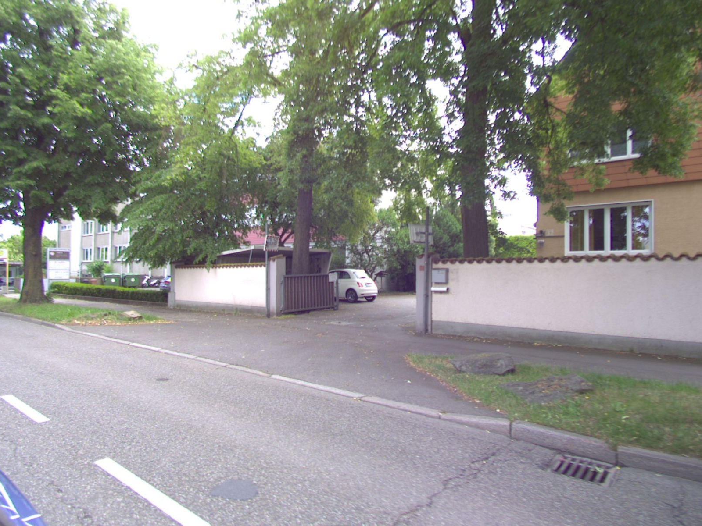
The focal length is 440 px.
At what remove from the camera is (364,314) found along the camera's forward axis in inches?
596

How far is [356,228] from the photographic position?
58.0ft

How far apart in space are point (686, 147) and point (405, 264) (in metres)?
19.5

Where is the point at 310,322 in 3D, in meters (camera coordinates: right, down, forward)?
(-1.19, 1.68, 12.73)

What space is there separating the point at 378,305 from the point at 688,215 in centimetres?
1131

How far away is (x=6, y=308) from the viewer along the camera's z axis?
687 inches

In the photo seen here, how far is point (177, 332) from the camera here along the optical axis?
11.4m

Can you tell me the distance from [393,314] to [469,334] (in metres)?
5.11

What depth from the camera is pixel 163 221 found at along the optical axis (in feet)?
53.4

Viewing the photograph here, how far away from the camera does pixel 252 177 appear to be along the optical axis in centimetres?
1869

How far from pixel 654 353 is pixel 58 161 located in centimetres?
2073

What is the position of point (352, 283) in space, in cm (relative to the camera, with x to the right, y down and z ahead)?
(9, 89, 1972)

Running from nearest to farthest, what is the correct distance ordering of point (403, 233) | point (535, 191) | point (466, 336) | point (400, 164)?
point (400, 164) → point (466, 336) → point (535, 191) → point (403, 233)

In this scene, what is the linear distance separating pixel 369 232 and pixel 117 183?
37.6 feet

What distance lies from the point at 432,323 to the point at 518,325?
6.59 ft

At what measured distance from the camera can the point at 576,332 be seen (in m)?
8.55

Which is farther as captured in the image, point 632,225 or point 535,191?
point 632,225

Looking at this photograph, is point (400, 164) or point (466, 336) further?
point (466, 336)

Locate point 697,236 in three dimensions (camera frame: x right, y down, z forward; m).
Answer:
(11.49, -0.88, 14.75)

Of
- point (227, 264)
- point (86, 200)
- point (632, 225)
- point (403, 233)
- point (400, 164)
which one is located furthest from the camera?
point (403, 233)

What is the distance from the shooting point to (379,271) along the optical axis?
1201 inches

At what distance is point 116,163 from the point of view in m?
19.3

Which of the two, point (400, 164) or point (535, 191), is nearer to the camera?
point (400, 164)
